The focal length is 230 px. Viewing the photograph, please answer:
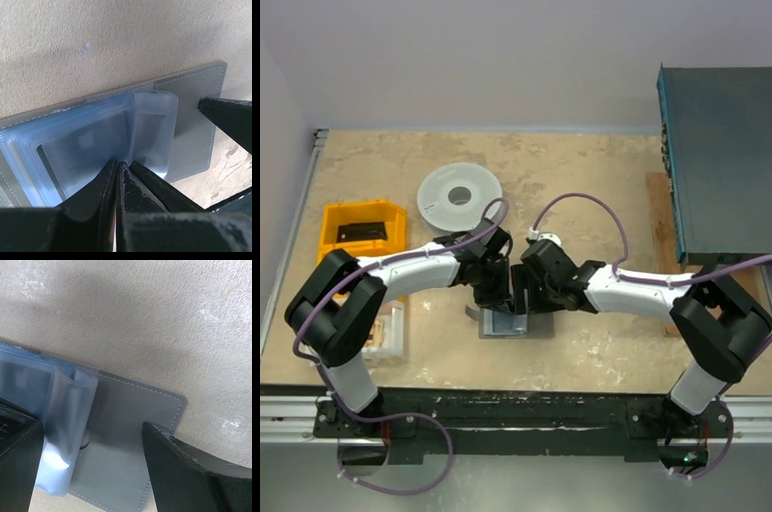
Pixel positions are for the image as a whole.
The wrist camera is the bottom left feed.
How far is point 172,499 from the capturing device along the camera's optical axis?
0.093m

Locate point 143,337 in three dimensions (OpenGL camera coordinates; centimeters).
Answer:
(1.0, 2.9, -14.0)

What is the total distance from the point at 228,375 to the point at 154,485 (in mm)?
75

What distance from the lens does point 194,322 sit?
134 mm

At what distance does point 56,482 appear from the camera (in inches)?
5.90

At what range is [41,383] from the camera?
148mm

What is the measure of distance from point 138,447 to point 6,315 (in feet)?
0.427

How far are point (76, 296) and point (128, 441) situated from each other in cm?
10.2

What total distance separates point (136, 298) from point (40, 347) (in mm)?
71

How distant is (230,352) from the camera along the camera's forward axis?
137mm

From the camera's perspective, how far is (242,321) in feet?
0.430

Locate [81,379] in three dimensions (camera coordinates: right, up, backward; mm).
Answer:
(-27, 4, -134)

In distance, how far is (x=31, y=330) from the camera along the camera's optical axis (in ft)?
0.484

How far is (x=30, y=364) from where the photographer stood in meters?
0.150
